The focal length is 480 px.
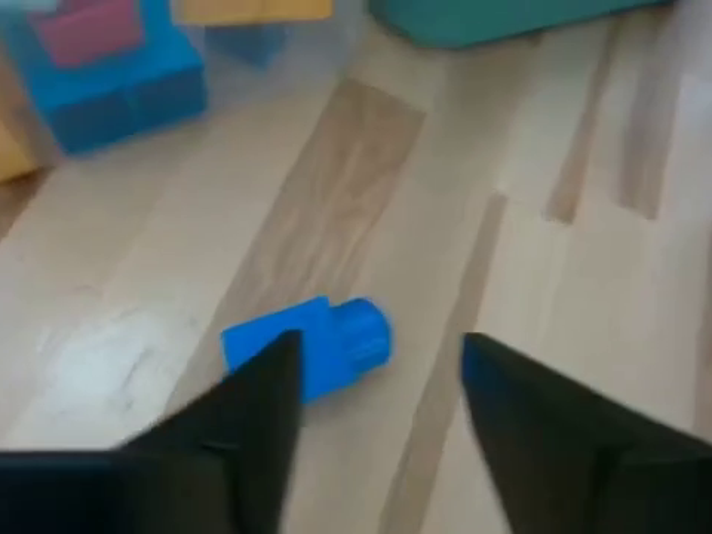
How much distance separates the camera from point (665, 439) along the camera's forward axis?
61mm

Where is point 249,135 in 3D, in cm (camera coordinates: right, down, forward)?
(-4.9, -6.1, 22.2)

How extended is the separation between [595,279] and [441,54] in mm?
142

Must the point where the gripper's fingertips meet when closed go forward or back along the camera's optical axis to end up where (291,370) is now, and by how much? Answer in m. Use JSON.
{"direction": "back", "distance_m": 0.022}

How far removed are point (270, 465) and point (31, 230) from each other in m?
0.169

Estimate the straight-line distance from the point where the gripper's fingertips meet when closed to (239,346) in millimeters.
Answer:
73

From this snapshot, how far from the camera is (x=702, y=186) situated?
26.5 cm

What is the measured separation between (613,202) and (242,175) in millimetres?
187

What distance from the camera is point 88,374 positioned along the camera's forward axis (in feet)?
0.577

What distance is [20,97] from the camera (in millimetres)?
177

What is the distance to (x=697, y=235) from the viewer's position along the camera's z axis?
0.253 m

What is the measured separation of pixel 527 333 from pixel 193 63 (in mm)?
182

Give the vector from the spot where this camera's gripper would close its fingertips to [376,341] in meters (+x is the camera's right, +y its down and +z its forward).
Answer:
(0.000, 0.007, 0.065)

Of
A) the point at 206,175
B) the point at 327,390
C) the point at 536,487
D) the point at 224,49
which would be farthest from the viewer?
the point at 224,49

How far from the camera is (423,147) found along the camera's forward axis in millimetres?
239

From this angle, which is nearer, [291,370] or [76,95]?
[291,370]

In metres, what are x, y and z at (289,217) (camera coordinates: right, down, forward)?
(-0.029, -0.022, 0.213)

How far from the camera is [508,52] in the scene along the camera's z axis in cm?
27.0

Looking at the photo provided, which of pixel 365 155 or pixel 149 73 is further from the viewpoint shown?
pixel 365 155

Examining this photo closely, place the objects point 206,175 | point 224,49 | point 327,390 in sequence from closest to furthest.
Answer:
1. point 327,390
2. point 206,175
3. point 224,49

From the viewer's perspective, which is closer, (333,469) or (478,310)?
(333,469)

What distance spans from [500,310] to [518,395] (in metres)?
0.143

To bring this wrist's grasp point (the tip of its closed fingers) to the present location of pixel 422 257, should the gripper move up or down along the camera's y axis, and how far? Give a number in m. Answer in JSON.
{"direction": "up", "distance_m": 0.024}

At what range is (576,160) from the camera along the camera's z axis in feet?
0.834

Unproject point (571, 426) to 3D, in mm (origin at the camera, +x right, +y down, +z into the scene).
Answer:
(29, 22, 65)

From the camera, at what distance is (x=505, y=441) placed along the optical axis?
0.085 m

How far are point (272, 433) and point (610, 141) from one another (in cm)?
25.9
